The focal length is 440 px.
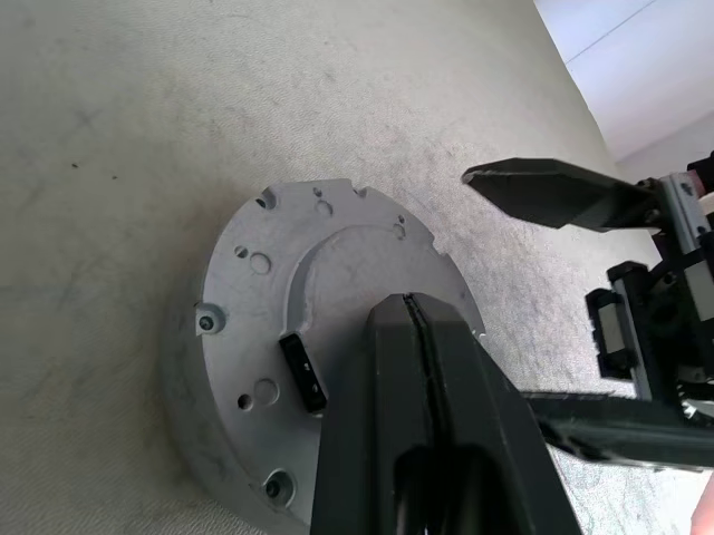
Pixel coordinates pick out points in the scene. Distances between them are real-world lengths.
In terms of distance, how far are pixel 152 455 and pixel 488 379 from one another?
7.7 centimetres

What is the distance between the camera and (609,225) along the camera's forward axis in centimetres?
16.8

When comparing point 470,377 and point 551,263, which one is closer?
point 470,377

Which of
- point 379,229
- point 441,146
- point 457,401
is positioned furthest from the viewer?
point 441,146

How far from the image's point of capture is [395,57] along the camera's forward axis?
247 mm

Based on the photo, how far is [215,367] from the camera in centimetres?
8.5

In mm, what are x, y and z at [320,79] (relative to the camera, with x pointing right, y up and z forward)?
(-16, 82, 190)

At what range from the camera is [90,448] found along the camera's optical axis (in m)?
0.089

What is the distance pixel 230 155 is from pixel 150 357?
6.9 cm

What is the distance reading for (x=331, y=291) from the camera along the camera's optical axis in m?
0.108

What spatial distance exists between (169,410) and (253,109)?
0.345ft

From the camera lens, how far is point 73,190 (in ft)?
0.347

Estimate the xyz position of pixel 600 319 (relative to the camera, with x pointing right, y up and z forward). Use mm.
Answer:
(90, -19, 161)

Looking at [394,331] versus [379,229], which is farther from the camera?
[379,229]

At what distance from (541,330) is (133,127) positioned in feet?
0.736

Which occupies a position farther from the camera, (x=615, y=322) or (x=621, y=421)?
(x=615, y=322)

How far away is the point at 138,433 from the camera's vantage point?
97 millimetres

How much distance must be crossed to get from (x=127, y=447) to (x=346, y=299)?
59mm

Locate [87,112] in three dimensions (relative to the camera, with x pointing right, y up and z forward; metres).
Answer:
(-0.071, 0.042, 0.115)

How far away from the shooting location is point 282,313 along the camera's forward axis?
0.100 m

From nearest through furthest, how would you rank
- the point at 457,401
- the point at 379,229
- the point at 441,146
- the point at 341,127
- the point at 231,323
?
the point at 457,401 → the point at 231,323 → the point at 379,229 → the point at 341,127 → the point at 441,146

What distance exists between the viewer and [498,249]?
0.820 ft

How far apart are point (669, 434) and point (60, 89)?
0.175 metres
